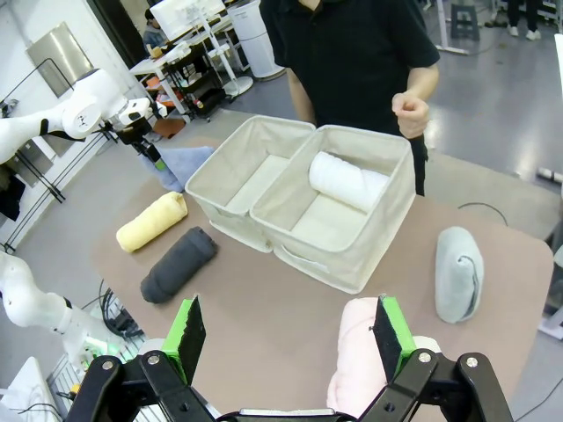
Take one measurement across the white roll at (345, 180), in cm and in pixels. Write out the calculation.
Actual size ≈ 8.1 cm
Edges: (337, 200), (352, 165)
Size in the image = sqrt((352 - 337)^2 + (200 - 165)^2) = 38 px
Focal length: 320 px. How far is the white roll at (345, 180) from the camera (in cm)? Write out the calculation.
Distance = focal length * actual size / size in the image = 320 * 8.1 / 38 = 68.2 cm
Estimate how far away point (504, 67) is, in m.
2.157
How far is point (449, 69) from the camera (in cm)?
235.6
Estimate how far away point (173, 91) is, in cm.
291.0
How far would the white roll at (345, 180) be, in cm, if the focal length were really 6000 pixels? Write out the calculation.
Distance = focal length * actual size / size in the image = 6000 * 8.1 / 38 = 1278.9 cm
